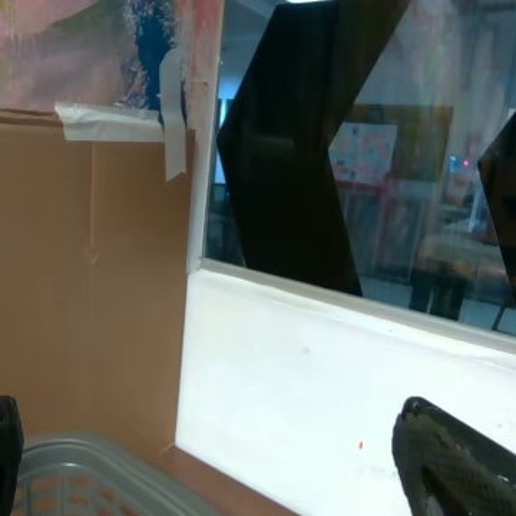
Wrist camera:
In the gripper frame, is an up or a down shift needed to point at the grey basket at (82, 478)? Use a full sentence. In the gripper's frame, pointing straight at the grey basket at (82, 478) requires the gripper to move down.
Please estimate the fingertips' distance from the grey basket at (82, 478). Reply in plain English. Straight-line range from the fingertips to the grey basket at (82, 478): 17.5 inches.
